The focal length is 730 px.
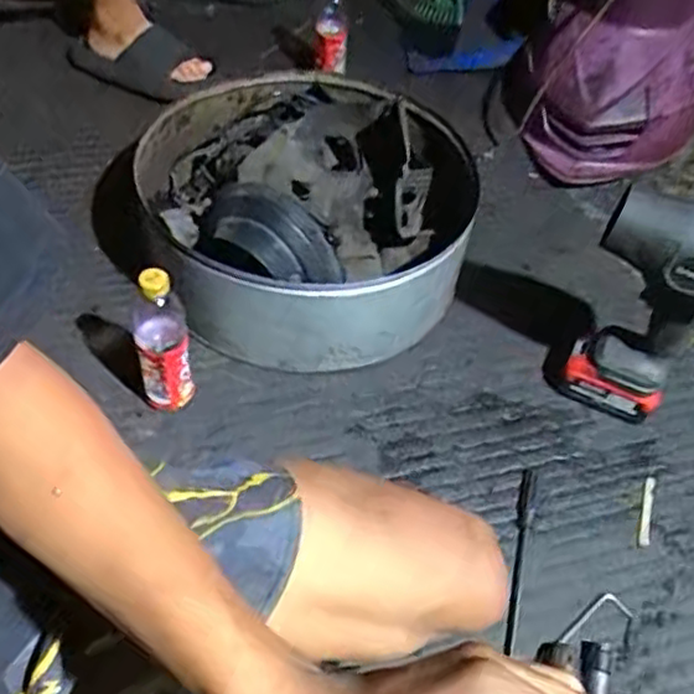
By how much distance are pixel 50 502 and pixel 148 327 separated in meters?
0.48

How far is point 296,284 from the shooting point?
79.3 cm

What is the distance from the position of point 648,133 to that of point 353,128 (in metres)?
0.47

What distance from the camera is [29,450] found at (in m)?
0.34

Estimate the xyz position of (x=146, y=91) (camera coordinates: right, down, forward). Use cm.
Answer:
(-34.5, -44.1, 125.8)

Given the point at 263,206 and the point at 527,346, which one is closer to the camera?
the point at 263,206

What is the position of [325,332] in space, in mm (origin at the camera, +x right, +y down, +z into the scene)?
(-26, -17, 861)

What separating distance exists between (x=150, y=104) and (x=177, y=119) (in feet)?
0.76

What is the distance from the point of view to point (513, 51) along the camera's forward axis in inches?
48.39

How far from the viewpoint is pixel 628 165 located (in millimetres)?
1133

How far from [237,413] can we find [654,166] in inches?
28.40

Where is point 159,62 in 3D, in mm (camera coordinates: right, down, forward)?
(-321, -486, 1248)

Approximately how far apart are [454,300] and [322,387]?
0.26m

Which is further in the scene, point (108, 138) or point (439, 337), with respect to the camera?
point (108, 138)

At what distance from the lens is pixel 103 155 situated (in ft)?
4.30

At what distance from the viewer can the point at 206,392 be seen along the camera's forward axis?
0.87 metres

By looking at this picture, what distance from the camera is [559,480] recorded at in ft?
2.74

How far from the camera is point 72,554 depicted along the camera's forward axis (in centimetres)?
32.9

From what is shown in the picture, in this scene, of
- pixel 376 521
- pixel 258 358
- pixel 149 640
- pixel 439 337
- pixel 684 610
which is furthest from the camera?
pixel 439 337

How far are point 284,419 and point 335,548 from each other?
1.139 ft

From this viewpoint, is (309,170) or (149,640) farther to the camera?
(309,170)

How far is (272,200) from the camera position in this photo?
0.79m

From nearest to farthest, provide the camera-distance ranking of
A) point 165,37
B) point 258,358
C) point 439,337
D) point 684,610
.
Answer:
point 684,610, point 258,358, point 439,337, point 165,37
